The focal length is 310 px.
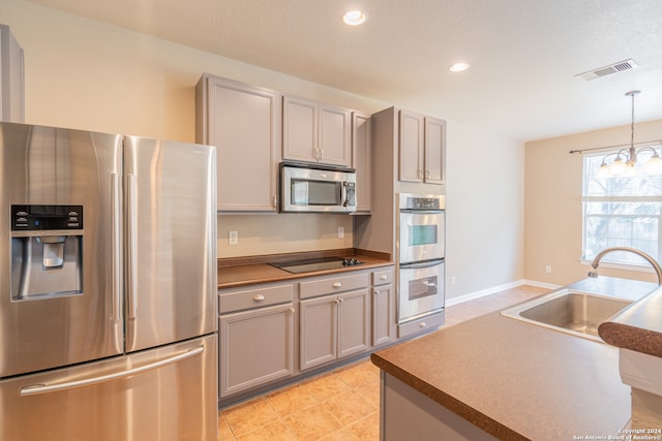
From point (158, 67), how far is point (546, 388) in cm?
293

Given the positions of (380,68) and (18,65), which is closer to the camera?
(18,65)

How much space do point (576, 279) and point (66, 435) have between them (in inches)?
256

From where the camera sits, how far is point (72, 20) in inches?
81.7

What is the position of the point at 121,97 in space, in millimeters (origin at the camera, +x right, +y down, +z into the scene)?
(-1518, -892, 2230)

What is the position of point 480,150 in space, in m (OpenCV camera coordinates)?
(2.41, -1.14, 4.97)

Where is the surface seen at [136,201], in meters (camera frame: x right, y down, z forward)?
(-1.02, -0.10, 1.62)

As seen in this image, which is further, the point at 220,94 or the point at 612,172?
the point at 612,172

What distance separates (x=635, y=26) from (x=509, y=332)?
2500 mm

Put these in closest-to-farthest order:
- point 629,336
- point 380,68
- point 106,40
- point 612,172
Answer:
point 629,336
point 106,40
point 380,68
point 612,172

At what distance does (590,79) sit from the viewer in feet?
9.93

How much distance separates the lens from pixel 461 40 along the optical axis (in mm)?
2334

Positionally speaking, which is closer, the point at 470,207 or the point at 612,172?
the point at 612,172

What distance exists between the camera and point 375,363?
1028 millimetres

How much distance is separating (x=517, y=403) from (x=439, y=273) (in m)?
2.80

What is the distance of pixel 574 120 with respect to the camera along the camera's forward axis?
4387 mm

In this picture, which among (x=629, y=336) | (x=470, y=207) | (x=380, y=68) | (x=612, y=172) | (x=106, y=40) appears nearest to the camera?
(x=629, y=336)

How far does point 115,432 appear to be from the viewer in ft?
5.14

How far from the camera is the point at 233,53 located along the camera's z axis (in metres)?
2.57

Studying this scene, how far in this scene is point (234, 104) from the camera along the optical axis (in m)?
2.36

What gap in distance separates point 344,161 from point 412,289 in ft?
4.87

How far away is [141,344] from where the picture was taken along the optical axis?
164 cm

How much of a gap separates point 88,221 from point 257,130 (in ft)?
4.41
